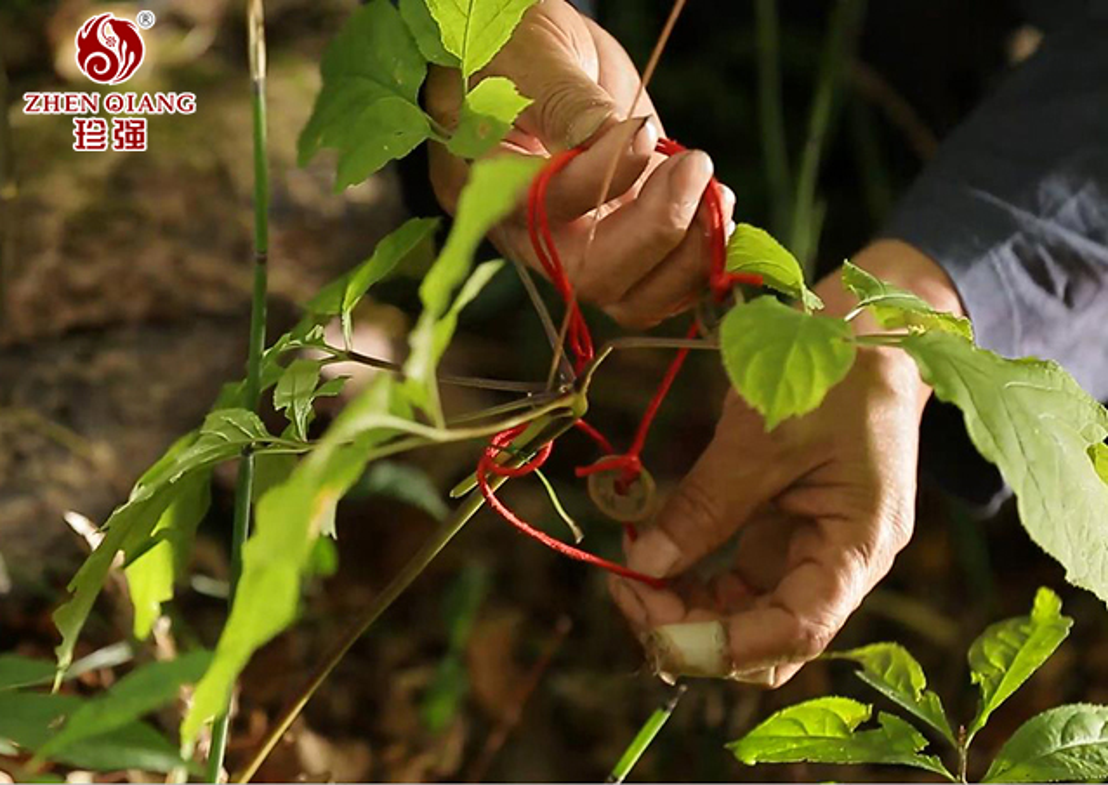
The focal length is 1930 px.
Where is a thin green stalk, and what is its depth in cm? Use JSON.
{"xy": [388, 603], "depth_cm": 70.3}
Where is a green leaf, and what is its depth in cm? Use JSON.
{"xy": [289, 542], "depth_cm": 51.0}
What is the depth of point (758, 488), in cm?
85.4
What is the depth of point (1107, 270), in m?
0.977
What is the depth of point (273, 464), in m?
0.742
